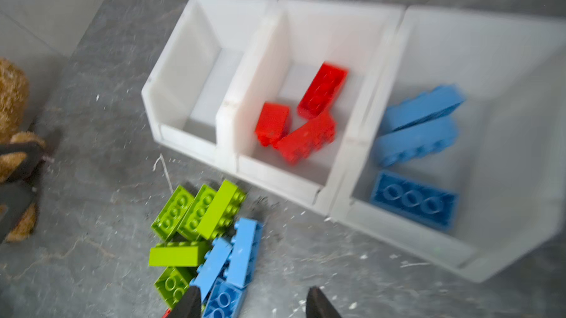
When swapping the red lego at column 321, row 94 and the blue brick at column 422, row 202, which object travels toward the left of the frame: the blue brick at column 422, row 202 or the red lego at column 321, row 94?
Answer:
The blue brick.
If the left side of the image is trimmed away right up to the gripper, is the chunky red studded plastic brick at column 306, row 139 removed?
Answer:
No.
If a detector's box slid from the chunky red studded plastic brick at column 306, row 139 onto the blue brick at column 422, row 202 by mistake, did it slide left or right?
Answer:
Right.
